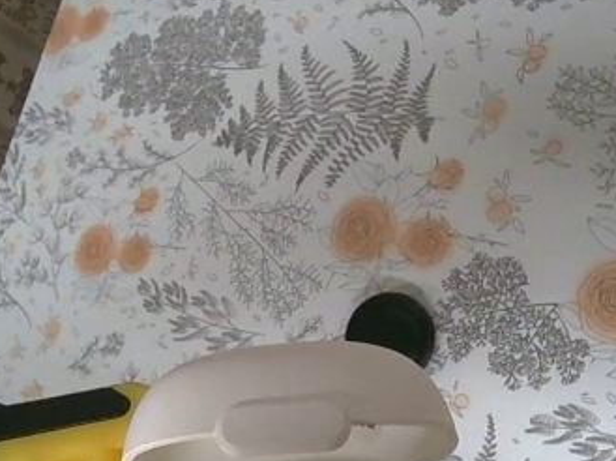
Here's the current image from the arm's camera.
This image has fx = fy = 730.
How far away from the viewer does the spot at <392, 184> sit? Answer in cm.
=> roughly 43.1cm
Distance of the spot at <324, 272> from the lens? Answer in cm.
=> roughly 43.4cm
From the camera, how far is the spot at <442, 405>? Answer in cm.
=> roughly 9.6cm
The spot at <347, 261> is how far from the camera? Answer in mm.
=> roughly 429mm
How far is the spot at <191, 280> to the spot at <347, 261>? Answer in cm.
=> roughly 11.4cm
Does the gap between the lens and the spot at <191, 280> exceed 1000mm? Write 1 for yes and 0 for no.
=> 0
